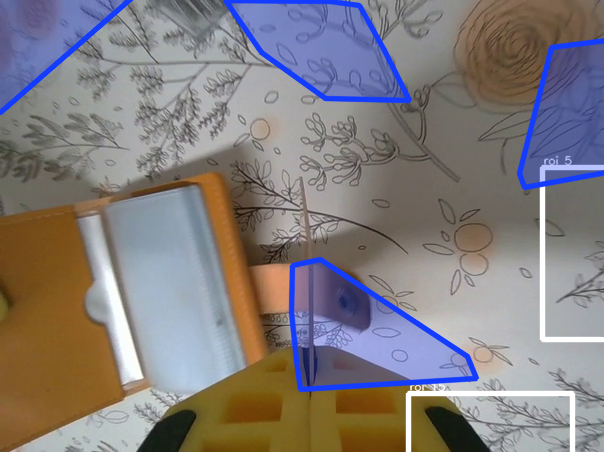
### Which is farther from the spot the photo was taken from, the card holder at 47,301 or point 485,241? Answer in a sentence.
From the camera's viewpoint, the farther of the card holder at 47,301 and point 485,241 is the card holder at 47,301.

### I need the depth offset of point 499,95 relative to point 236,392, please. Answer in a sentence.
From the viewpoint, point 499,95 is farther than point 236,392 by approximately 5.3 centimetres.

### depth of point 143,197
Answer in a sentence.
The scene depth at point 143,197 is 15.4 centimetres.

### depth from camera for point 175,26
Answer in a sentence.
Point 175,26 lies at roughly 15.9 centimetres from the camera.

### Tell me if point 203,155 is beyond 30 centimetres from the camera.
no

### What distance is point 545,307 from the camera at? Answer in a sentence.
The depth of point 545,307 is 13.0 centimetres.

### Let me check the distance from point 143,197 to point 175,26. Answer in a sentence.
Point 143,197 and point 175,26 sit about 7.6 centimetres from each other.

